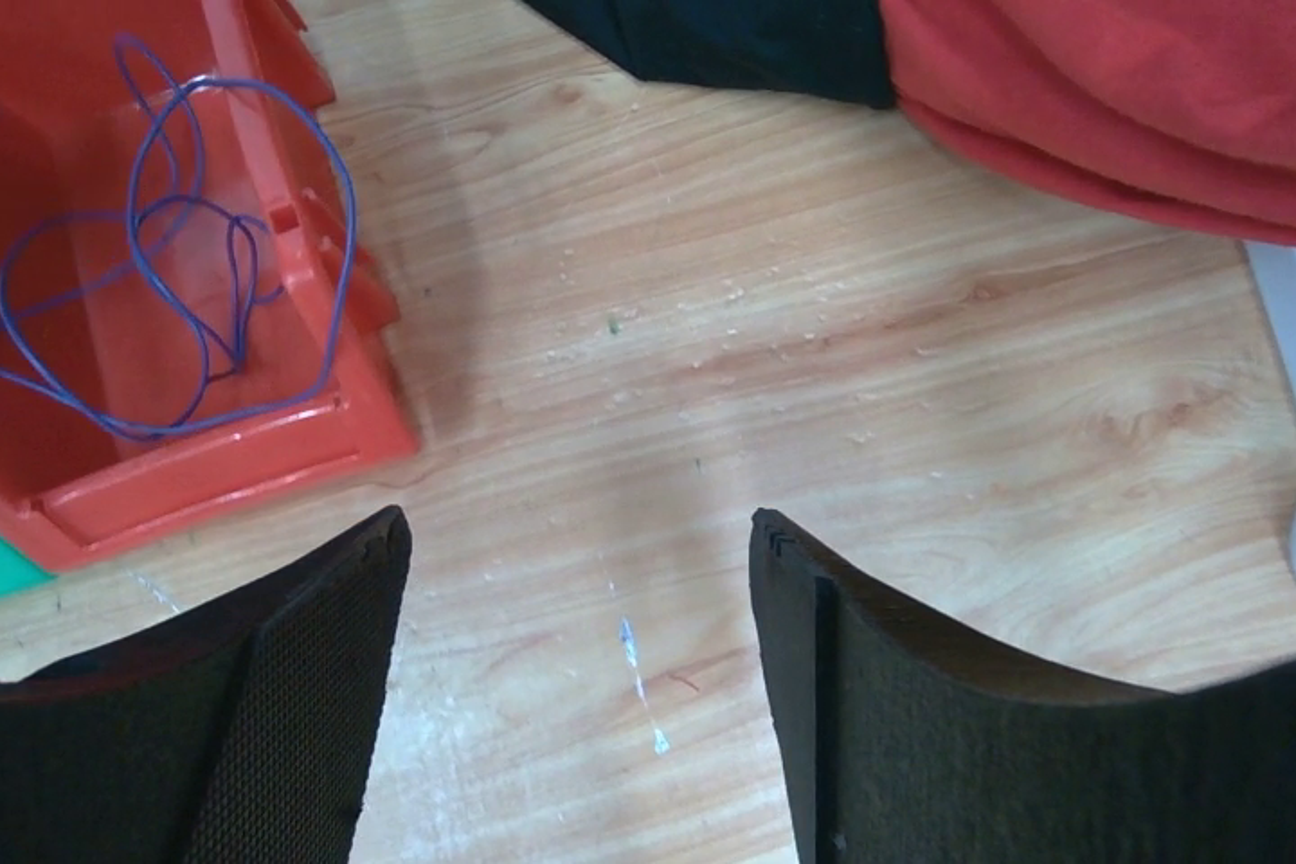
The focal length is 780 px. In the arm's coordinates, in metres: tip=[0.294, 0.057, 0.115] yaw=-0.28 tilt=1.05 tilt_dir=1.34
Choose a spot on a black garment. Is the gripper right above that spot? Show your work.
Black garment: at (791, 45)
Where the gripper would land: (624, 545)
Offset right in the picture ≈ 0.055 m
Offset up in the picture ≈ 0.150 m
Picture right, in the arm's axes = (cos(yaw), sin(yaw)) = (cos(-0.28), sin(-0.28)) = (0.961, -0.276)
Picture up, in the arm's axes = (-sin(yaw), cos(yaw)) = (0.276, 0.961)
Move = offset right × picture right + offset up × picture up = 0.055 × (0.961, -0.276) + 0.150 × (0.276, 0.961) = (0.094, 0.129) m
New position = tip + move = (0.294, 0.057) + (0.094, 0.129) = (0.388, 0.186) m
Length of the move = √(0.094² + 0.129²) = 0.160 m
Lined up (within 0.02 m)? 0.160 ≥ 0.02, so no
